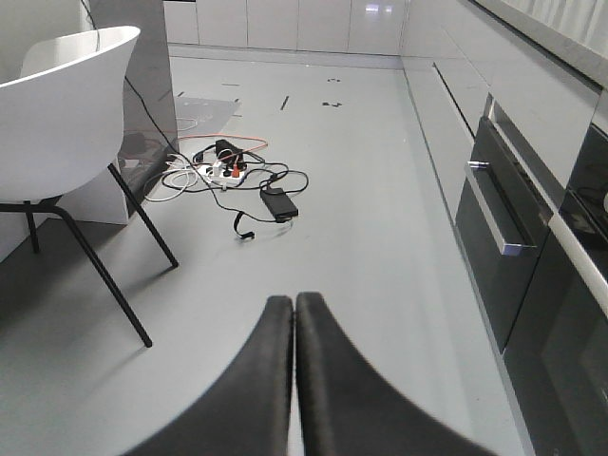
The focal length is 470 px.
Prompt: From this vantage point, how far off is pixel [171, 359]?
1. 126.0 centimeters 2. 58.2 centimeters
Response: 1

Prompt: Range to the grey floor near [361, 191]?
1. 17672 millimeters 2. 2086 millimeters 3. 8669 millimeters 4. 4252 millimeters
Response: 2

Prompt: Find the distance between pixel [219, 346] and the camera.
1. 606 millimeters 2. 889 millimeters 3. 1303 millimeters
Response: 3

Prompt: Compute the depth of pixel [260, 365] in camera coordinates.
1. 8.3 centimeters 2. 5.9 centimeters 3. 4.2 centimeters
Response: 1

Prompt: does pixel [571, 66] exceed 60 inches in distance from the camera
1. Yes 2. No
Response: 2

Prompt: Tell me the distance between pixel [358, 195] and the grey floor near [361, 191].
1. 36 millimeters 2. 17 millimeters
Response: 1

